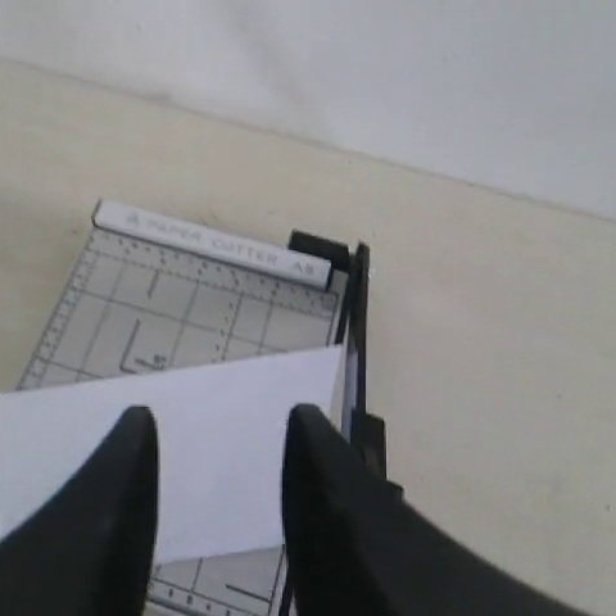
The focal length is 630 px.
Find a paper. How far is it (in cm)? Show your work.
Position in the image: (222, 413)
Edges: (155, 374), (181, 558)
Apparent size = √((181 − 155)² + (558 − 374)²) = 186 px
Physical size ≈ 10.3 cm
Depth = focal length × physical size / apparent size = 630 × 10.3 / 186 = 34.9 cm
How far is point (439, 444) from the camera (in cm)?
40.4
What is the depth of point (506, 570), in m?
0.37
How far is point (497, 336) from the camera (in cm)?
44.3
